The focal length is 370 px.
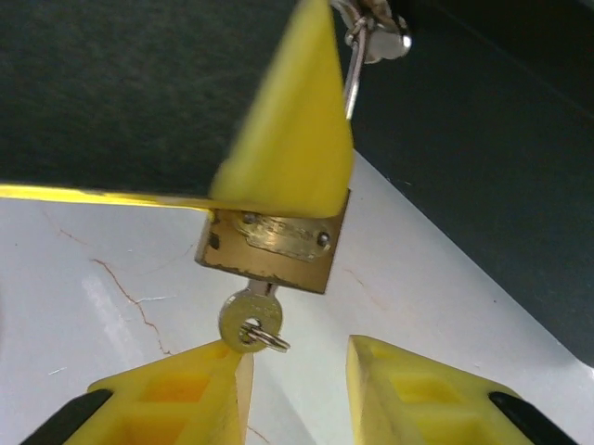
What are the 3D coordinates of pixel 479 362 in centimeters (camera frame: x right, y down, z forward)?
(6.5, 5.0, 12.8)

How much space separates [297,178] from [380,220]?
3.97 inches

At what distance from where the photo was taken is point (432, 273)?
5.50 inches

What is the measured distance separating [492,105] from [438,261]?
0.072m

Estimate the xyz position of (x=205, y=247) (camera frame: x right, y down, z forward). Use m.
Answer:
(-0.016, 0.004, 0.065)

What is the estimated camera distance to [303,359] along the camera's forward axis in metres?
0.131

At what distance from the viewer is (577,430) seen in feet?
0.393

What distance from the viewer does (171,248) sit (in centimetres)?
14.7

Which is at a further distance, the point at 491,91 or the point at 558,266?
the point at 558,266

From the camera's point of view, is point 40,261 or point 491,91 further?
point 40,261

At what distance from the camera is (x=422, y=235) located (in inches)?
5.70

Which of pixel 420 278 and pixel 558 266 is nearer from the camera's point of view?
pixel 558 266

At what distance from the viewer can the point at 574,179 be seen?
7.9 centimetres

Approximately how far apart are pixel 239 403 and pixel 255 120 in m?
0.063

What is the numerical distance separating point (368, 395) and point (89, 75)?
6.8cm

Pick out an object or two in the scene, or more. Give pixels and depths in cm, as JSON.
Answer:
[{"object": "brass padlock", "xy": [274, 245], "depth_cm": 6.9}, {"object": "small key", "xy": [249, 320], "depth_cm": 7.7}]

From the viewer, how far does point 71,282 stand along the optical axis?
14.4cm

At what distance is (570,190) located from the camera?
0.082 m
